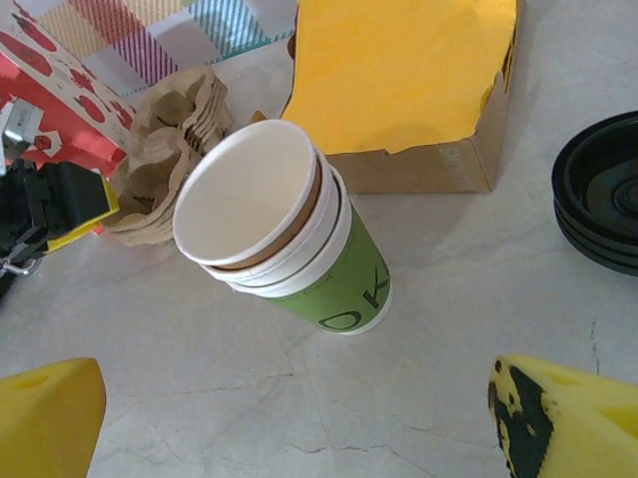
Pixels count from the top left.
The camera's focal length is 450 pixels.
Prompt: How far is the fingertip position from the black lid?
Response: 25.2 centimeters

